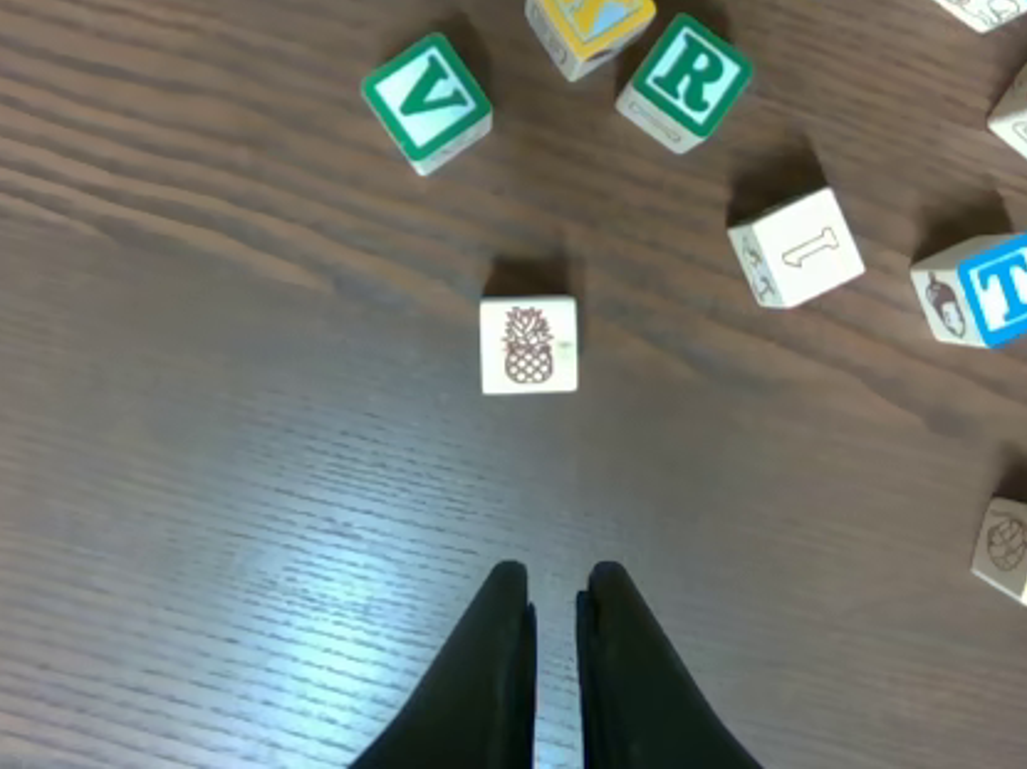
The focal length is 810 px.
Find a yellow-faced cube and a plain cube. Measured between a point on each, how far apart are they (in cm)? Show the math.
Yellow-faced cube: at (590, 6), depth: about 24.7 cm
Plain cube: at (795, 246), depth: about 25.7 cm
Difference across the image: about 9.9 cm
Depth difference = 25.7 - 24.7 = 1.0 cm
Distance = sqrt(difference across the image^2 + depth difference^2) = sqrt(9.9^2 + 1.0^2) = 10.0 cm
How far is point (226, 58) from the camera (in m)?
0.27
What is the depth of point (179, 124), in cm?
26.9
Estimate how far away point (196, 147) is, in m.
0.27
